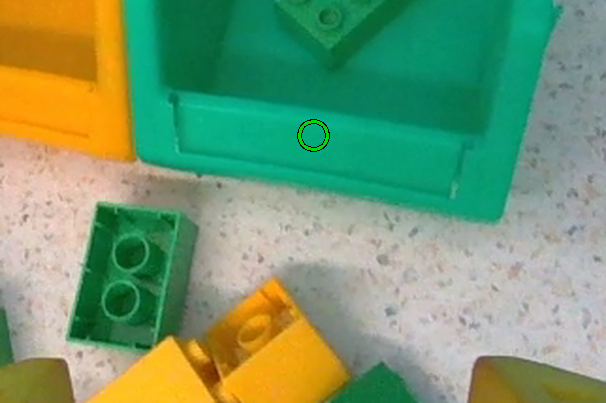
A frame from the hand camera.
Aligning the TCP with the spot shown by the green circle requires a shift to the right.
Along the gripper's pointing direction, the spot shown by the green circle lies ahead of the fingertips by five inches.
